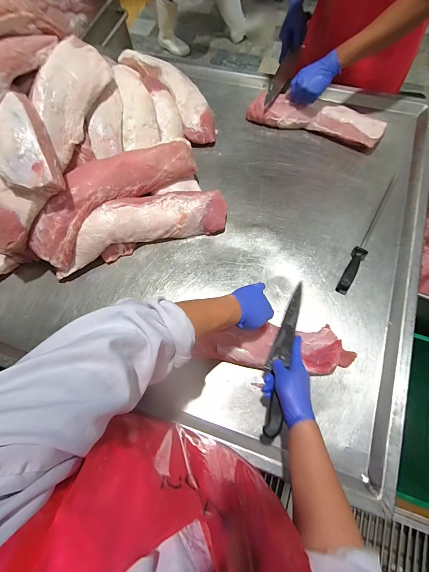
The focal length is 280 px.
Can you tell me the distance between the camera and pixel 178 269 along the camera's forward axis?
0.773m

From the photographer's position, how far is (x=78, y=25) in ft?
4.542

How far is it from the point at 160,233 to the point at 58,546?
0.672m

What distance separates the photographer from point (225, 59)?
2198 millimetres

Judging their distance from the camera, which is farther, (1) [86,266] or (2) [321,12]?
(2) [321,12]

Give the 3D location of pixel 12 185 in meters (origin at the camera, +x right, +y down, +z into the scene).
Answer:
(-0.438, -0.217, 0.613)

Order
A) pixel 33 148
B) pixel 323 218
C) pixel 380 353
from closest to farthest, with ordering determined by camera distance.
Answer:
pixel 33 148
pixel 380 353
pixel 323 218

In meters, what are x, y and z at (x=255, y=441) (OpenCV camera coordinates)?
(0.089, 0.339, 0.617)

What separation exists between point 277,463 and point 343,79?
1.130 m

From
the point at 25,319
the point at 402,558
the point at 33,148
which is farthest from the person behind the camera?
the point at 402,558

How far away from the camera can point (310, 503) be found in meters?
0.411

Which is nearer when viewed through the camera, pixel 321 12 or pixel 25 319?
pixel 25 319

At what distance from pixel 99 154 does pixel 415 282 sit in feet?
2.833

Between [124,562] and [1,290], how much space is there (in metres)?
0.788

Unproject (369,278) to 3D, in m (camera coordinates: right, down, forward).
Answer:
(0.395, -0.019, 0.720)

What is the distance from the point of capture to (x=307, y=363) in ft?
2.085

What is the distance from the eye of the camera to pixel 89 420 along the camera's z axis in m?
0.272

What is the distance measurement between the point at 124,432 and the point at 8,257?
2.113ft

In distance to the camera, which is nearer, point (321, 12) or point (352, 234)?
point (352, 234)

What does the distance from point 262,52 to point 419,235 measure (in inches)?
87.22

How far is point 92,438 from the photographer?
28.2 cm

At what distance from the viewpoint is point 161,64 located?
94.0cm

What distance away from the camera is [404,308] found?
2.219 feet
